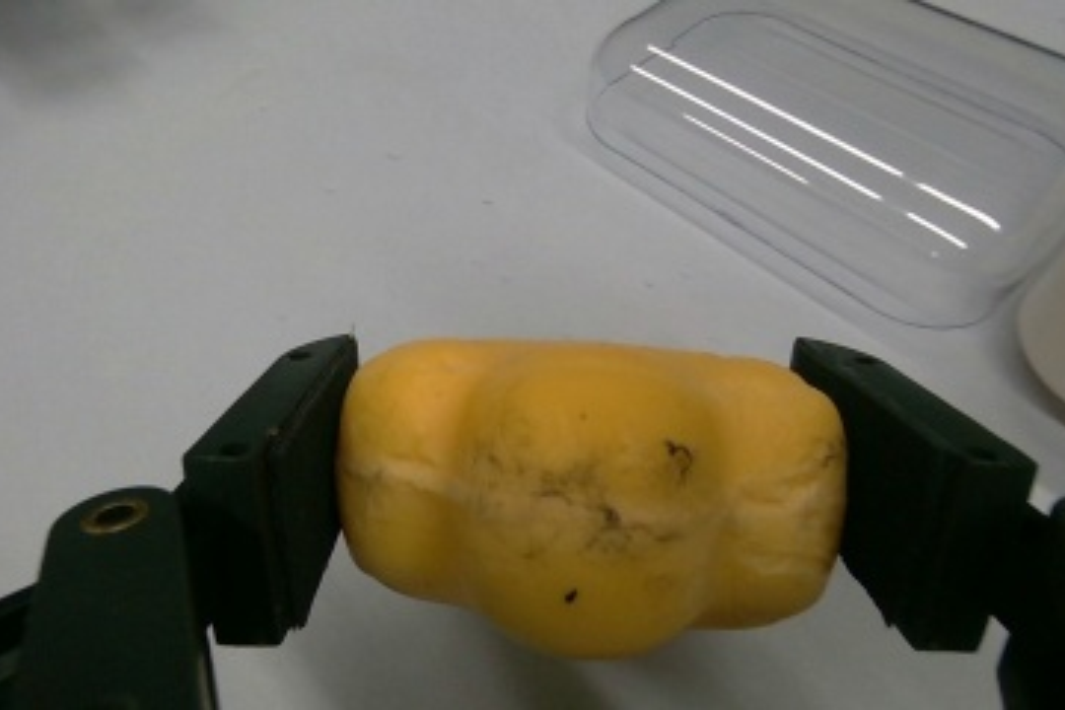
Operator: Does the soap at pixel (590, 513) surpass 1.9 cm in width?
Robot: yep
Operator: What's the end-to-end length of the soap at pixel (590, 513) in cm? Just the number.
Robot: 6.1
Operator: Depth to the soap at pixel (590, 513), please. I need it in cm. Just the number.
Robot: 6.2
